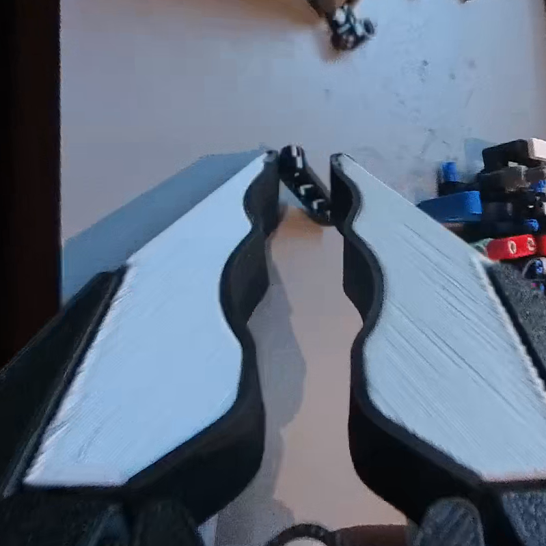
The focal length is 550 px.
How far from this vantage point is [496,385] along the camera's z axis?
0.075 meters

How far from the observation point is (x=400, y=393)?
0.244ft

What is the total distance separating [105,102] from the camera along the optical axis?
126 mm

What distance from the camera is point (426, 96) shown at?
8.34 inches

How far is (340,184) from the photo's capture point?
0.126m

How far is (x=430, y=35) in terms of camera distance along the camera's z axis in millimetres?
218
